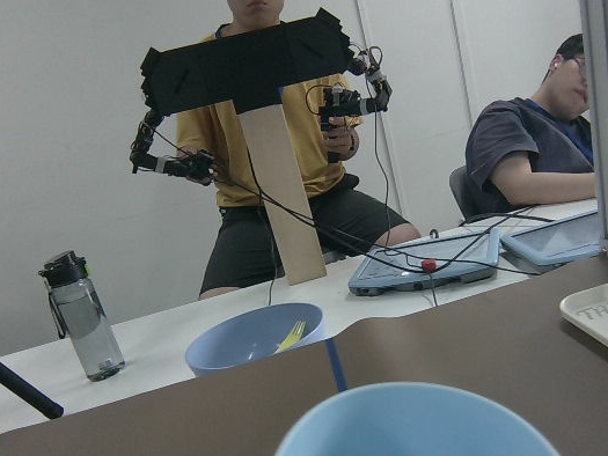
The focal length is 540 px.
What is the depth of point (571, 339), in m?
0.518
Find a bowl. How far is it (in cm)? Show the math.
Position in the image: (246, 338)
Endpoints: (185, 356), (323, 314)
Size in pixels = sqrt((323 - 185)^2 + (356 - 314)^2) = 144 px
Real size ≈ 19.6 cm
Distance = focal length * real size / size in pixels = 540 * 19.6 / 144 = 73.5 cm
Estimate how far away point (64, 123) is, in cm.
217.9
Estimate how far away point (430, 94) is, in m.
2.474
